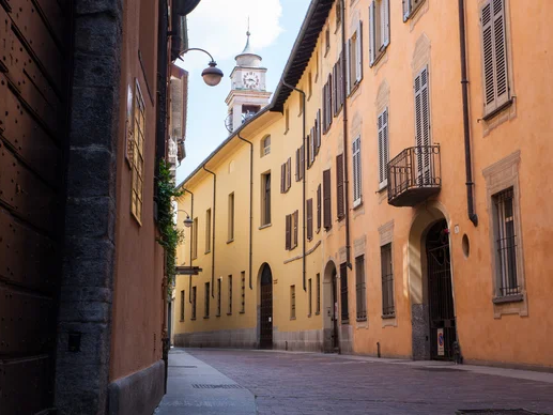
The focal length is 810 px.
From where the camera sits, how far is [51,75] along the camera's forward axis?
395cm

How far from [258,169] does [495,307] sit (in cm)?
2460

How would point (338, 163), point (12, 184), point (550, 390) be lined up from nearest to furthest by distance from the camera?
point (12, 184) → point (550, 390) → point (338, 163)

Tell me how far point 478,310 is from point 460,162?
2.81 meters

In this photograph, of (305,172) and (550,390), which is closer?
(550,390)

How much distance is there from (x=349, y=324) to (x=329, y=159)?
5.81 metres

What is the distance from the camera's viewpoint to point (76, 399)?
3.77 m

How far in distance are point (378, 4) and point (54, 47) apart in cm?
1825

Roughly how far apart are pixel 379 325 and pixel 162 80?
497 inches

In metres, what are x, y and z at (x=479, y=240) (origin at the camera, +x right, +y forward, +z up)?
(3.57, 14.27, -0.57)

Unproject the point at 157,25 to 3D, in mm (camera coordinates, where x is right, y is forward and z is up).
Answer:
(-1175, 8029, 1805)

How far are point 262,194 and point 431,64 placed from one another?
2075cm

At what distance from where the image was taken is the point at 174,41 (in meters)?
12.2

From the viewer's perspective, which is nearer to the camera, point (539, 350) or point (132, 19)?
point (132, 19)

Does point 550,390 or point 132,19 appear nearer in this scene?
point 132,19

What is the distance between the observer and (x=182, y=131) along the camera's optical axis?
1002 inches

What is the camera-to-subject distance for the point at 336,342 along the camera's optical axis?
2511cm

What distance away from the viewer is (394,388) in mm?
9847

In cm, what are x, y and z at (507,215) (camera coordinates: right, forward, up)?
(382, 1343, -13)

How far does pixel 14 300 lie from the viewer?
339 cm

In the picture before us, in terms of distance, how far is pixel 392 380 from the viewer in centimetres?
1138

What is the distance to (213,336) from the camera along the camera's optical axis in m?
42.3

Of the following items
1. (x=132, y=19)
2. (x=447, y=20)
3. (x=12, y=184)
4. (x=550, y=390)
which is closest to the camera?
(x=12, y=184)
